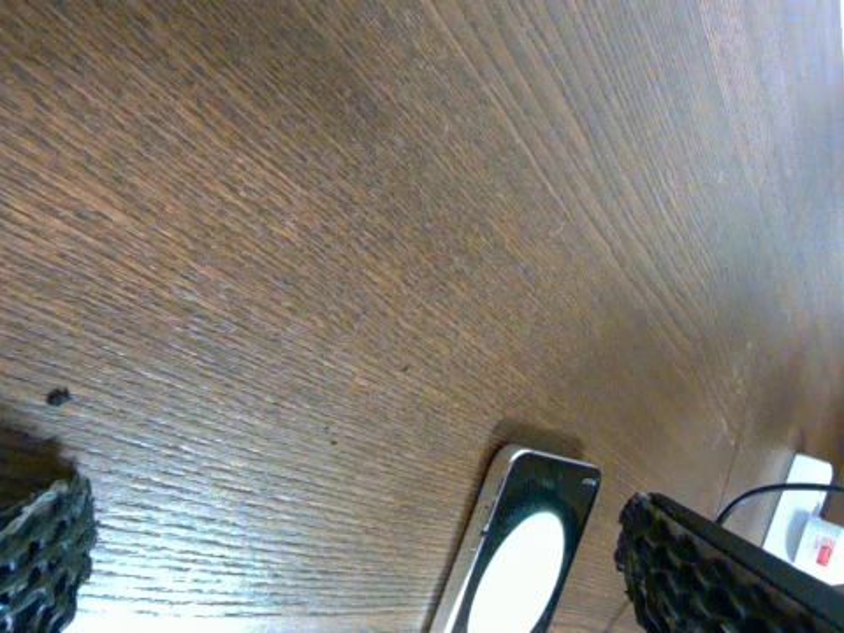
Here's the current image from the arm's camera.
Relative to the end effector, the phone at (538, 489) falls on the right.
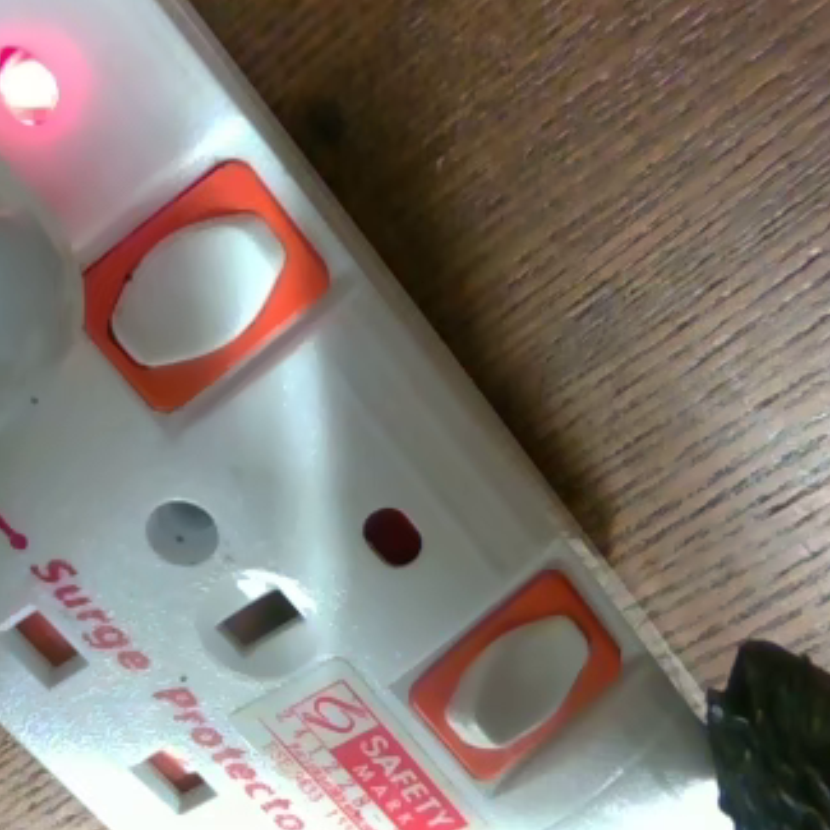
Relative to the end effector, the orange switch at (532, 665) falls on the right.
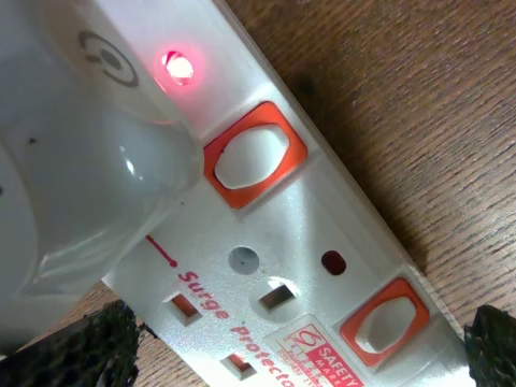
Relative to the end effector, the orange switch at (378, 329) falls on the right.
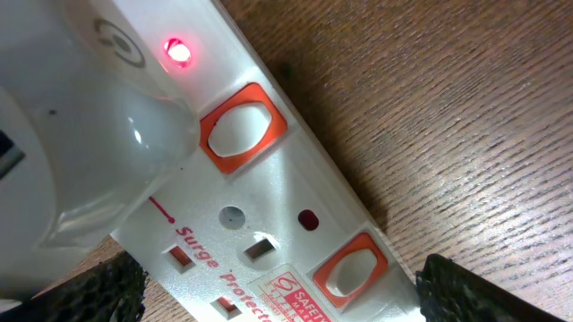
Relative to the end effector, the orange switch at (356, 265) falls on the right.
